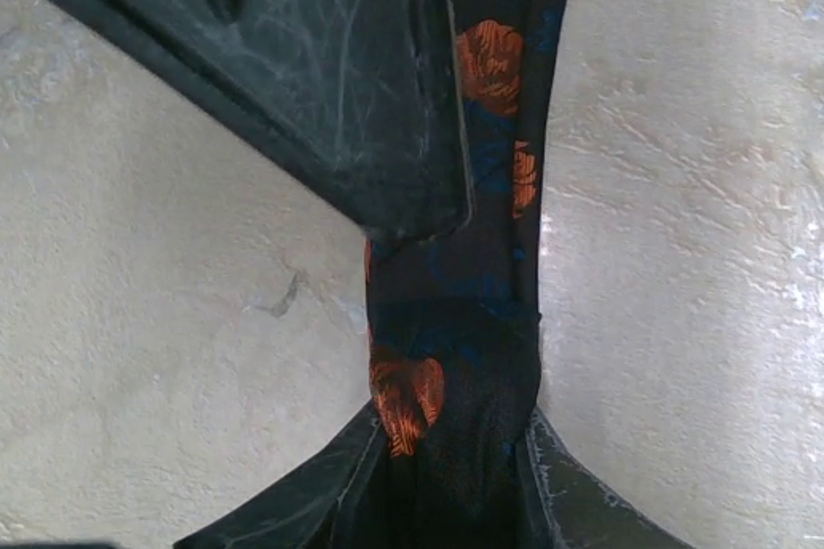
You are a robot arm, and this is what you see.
fingertip distance (the fabric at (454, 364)) (m): 0.016
